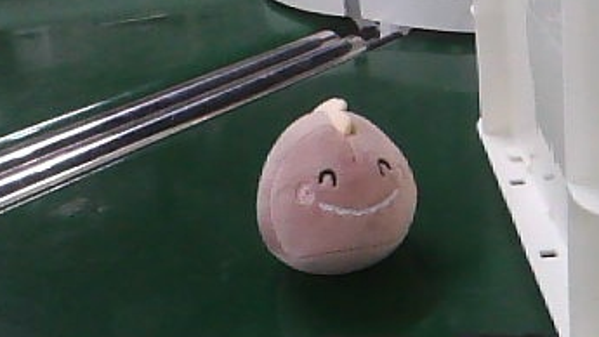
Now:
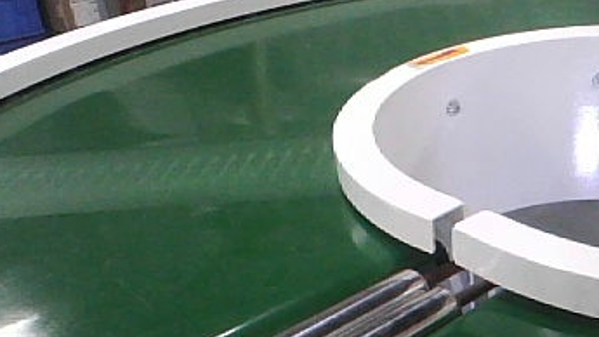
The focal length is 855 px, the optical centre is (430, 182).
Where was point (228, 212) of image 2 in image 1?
[164, 17]
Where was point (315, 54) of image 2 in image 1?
out of view
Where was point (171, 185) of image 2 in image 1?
[109, 7]
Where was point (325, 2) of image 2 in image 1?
out of view
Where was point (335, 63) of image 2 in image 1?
out of view
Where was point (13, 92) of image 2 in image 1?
out of view
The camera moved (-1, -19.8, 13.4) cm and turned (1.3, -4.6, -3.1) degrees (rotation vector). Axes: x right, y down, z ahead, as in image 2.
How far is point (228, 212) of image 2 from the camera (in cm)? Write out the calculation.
Match in image 1: (164, 17)
Lens distortion: small
Without the rotation = (164, 17) rotated by (-1.3, 4.6, 3.1) degrees = (247, 28)
Disparity in y = 28 - 212 = -184 px
Pixels from centre = 28 - 182 = -154 px
Depth = (focal length * move down - pixels from centre * move ahead) / disparity = (855 * (-19.8) - (-154) * 13.4) / (-184) = (-16929 - (-2063.6)) / (-184) = -14865.4 / (-184) = 80.8 cm
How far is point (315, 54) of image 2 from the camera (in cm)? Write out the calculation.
Match in image 1: out of view, so can't triangulate
Estimated depth: about 125.4 cm
